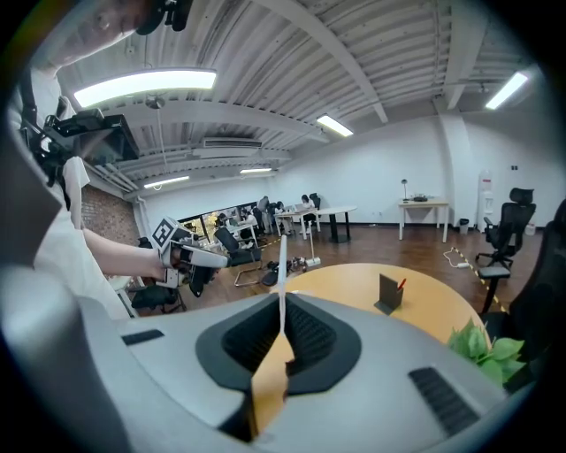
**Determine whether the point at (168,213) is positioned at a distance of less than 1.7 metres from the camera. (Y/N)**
N.

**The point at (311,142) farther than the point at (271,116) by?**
1.80 metres.

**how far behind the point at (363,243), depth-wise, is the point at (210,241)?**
2.41 metres.

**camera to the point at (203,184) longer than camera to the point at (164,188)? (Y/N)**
Y.

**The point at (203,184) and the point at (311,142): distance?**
4.22 metres.

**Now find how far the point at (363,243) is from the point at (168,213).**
6.04 metres.

